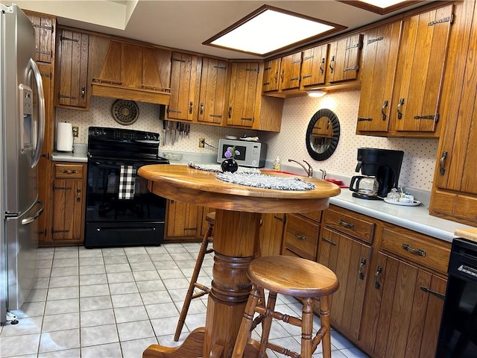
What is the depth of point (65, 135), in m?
3.578
